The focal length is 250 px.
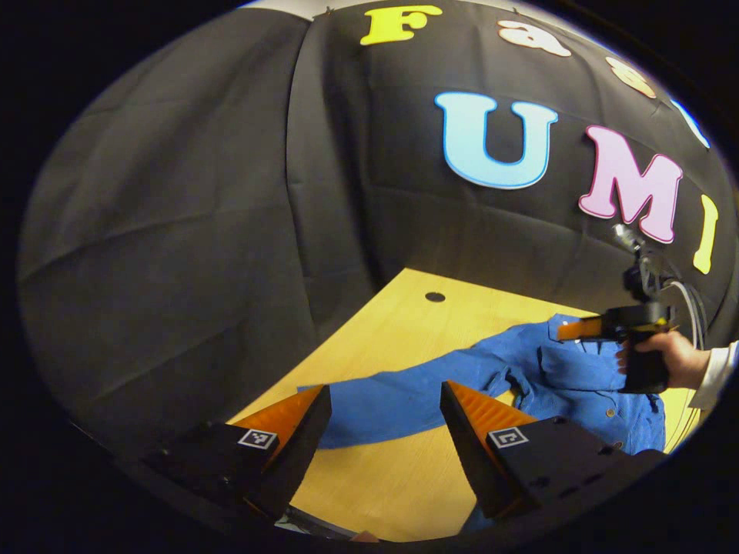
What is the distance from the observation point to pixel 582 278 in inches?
20.88

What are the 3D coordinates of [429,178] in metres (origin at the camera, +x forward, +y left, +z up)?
(0.630, -0.164, 0.316)

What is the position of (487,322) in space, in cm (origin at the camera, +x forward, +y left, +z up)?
(54.7, -29.0, -12.7)

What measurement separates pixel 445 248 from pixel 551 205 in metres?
0.36

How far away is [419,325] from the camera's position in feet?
1.76

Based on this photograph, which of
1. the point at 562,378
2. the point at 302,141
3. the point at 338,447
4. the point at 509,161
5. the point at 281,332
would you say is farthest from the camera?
the point at 281,332

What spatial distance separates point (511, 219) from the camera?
0.57 metres

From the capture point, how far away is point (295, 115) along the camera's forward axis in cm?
57.2

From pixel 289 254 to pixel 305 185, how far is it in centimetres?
25.8

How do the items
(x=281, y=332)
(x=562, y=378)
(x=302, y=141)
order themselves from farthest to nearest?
(x=281, y=332)
(x=302, y=141)
(x=562, y=378)

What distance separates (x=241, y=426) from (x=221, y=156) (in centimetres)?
70.8

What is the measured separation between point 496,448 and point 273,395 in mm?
365

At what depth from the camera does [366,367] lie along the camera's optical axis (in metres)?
0.41

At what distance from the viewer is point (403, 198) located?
70.1 centimetres

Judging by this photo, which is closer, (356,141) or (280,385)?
(280,385)

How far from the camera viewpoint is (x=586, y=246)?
48.5 cm

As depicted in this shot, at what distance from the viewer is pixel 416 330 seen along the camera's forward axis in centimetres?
51.8

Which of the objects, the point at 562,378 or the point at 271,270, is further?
the point at 271,270

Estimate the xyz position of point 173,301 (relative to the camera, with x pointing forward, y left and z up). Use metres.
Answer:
(0.505, 0.530, -0.068)

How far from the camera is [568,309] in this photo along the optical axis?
1.930 feet

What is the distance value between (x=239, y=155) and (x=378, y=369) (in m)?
0.70

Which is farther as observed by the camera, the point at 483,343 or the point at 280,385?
the point at 483,343

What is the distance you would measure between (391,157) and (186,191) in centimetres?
58.0
